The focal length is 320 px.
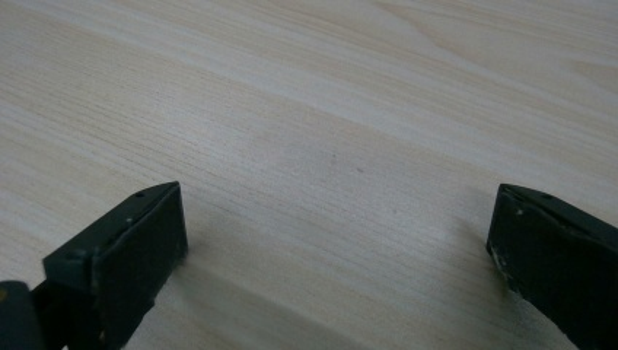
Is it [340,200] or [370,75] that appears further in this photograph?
[370,75]

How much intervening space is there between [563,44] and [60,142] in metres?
0.209

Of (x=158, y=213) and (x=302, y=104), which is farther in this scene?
(x=302, y=104)

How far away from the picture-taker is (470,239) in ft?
0.327

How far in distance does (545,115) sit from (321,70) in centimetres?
8.9

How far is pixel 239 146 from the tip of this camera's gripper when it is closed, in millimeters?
38

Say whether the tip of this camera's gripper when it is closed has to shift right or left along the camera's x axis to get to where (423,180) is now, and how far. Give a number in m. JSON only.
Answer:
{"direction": "right", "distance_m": 0.031}

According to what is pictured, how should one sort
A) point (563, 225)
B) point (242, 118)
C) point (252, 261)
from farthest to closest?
point (242, 118) > point (252, 261) > point (563, 225)

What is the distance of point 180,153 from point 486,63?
129mm

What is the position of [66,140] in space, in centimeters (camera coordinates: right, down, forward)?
(-8.9, -1.2, 11.6)

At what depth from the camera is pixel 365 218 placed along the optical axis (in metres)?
0.103

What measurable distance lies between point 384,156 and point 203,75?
0.263 ft

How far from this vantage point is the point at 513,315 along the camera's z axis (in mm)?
90

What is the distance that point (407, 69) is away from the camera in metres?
0.132

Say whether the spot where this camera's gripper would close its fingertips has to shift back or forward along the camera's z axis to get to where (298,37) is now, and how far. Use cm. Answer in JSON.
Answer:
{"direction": "forward", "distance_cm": 2.8}

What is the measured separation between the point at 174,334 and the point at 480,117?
4.99 inches

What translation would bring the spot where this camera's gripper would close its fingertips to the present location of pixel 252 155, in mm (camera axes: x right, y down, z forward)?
(-29, -13, 1)

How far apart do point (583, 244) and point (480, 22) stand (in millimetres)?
122

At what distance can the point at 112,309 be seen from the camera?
0.058 meters

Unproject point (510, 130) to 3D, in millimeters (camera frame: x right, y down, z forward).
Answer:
(76, -17, 118)

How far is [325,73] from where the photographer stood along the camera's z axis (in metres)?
0.130

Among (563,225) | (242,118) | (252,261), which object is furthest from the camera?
(242,118)

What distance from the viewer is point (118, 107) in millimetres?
123

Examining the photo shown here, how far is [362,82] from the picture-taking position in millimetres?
128

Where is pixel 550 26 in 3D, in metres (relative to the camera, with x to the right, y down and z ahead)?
(0.110, -0.067, 0.143)

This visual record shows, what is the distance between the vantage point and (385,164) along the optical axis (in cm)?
11.2

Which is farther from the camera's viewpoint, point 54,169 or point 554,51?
point 554,51
